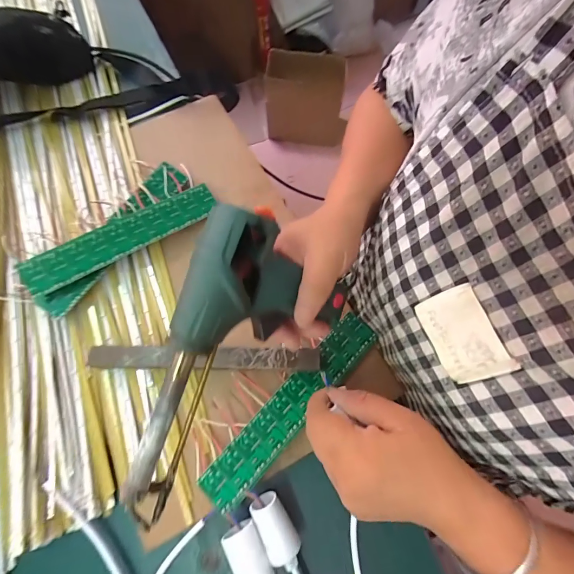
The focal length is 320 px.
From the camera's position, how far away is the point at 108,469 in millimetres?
288

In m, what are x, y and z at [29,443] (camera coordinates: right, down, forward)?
(-0.230, 0.140, 0.286)

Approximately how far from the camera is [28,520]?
25.7 cm

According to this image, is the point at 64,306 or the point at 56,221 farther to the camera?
the point at 56,221

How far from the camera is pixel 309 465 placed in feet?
0.986

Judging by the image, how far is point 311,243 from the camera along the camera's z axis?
0.772ft

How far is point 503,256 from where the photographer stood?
0.625ft

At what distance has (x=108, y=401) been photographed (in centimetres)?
30.6

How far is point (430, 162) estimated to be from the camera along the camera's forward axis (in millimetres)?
220

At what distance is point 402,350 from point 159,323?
0.236m

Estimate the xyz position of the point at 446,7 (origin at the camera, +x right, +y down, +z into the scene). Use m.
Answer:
(0.111, -0.194, 0.223)

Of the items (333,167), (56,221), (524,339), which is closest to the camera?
(524,339)

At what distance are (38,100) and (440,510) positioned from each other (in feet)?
2.033

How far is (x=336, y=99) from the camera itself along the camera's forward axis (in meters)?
1.161

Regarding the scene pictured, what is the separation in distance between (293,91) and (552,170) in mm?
1079

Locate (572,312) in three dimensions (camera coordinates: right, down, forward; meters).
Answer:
(0.152, 0.013, 0.170)

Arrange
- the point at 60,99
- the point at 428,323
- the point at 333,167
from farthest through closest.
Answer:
1. the point at 333,167
2. the point at 60,99
3. the point at 428,323

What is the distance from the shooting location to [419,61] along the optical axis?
249 millimetres

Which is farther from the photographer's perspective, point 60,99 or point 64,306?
point 60,99

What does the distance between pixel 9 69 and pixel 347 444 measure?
0.548 meters

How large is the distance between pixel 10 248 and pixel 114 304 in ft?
0.351

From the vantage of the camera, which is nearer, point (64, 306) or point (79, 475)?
point (79, 475)

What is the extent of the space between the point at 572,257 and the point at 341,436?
0.167 m
